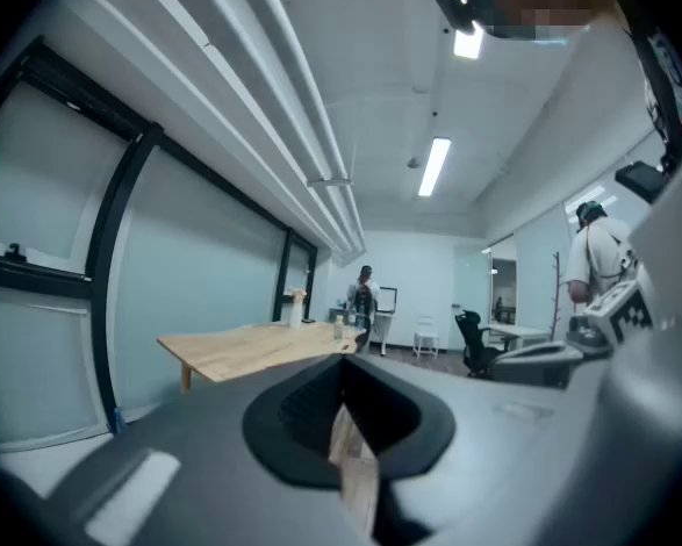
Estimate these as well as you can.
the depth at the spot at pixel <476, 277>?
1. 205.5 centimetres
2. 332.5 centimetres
2
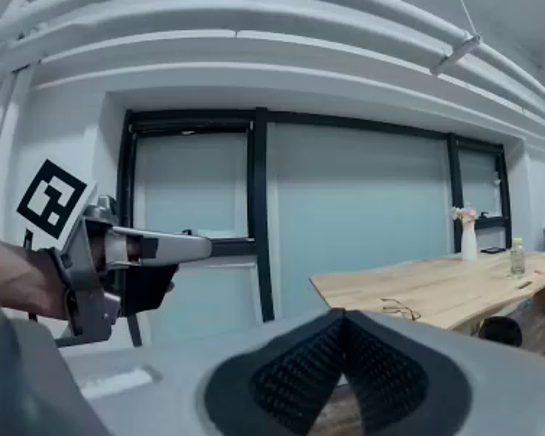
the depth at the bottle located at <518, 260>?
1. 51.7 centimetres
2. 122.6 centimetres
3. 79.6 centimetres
1
